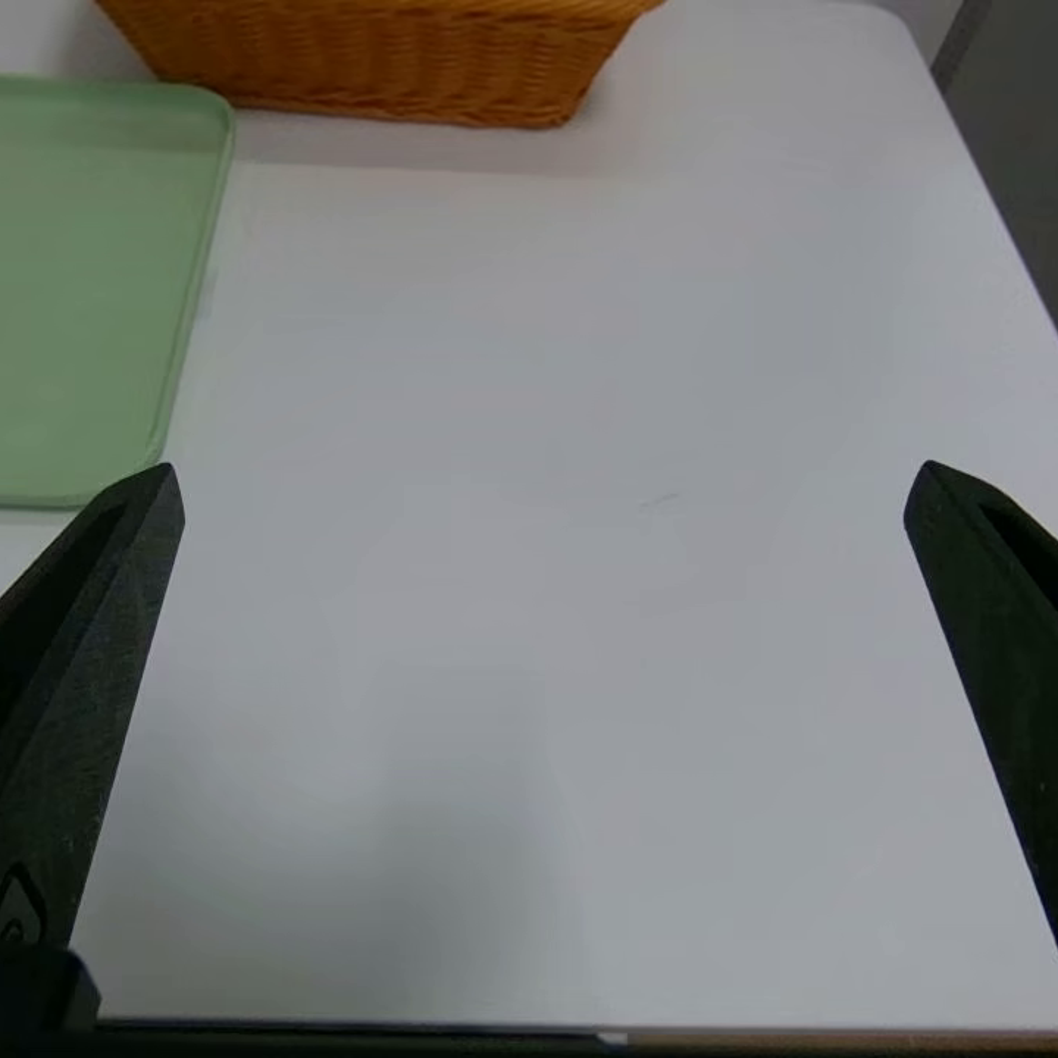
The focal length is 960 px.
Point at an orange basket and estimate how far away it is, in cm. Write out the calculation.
Pixel: (401, 60)
Opposite edges: (149, 63), (601, 63)
Apparent size = 601 - 149 = 452 px
Actual size: about 22.8 cm
Depth = focal length * actual size / apparent size = 960 * 22.8 / 452 = 48.4 cm
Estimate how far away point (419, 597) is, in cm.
34.6
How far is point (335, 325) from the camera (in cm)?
42.0
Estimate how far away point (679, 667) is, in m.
0.337
